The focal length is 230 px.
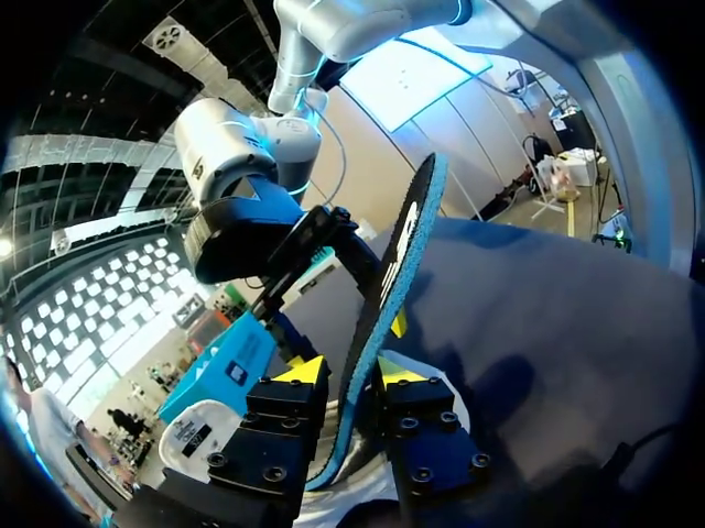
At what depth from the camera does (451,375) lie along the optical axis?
21.2 cm

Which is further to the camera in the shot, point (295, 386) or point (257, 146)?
point (257, 146)

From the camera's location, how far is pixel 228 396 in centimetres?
39.2

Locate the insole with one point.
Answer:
[391, 275]

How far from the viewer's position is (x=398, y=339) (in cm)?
33.0

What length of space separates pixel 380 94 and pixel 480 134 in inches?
45.27

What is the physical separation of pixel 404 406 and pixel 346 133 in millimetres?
2151

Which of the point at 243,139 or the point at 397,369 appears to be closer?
the point at 397,369

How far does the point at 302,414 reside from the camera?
0.070 metres

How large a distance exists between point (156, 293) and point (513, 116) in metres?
8.421

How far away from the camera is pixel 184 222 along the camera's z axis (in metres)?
6.372

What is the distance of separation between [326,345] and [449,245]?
333 millimetres

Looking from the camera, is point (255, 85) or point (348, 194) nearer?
point (348, 194)

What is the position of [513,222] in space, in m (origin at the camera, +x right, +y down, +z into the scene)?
(1.402, -0.401, 1.622)

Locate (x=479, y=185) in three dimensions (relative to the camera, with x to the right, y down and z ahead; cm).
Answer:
(130.7, -85.4, 199.7)

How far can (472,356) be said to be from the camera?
212 millimetres

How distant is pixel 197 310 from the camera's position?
3055 millimetres

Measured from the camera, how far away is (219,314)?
10.725ft
